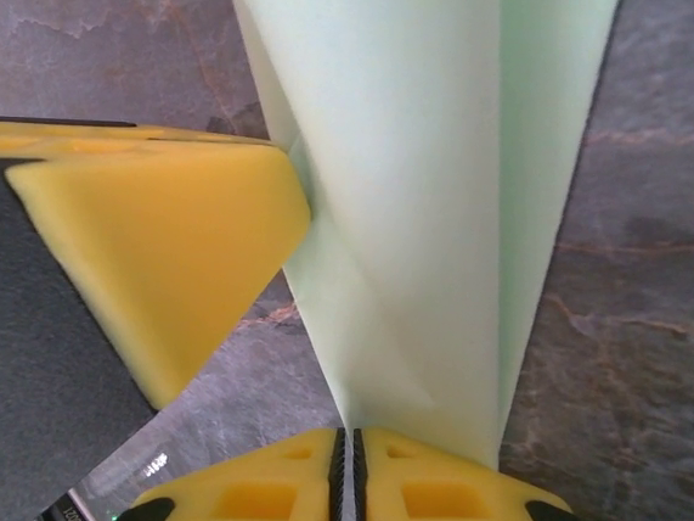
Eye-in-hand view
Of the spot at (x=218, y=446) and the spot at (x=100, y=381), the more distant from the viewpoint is the spot at (x=218, y=446).
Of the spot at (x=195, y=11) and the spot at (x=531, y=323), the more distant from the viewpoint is the spot at (x=195, y=11).
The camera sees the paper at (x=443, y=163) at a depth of 6.4 cm.
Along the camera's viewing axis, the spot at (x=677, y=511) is 5.8 cm out.
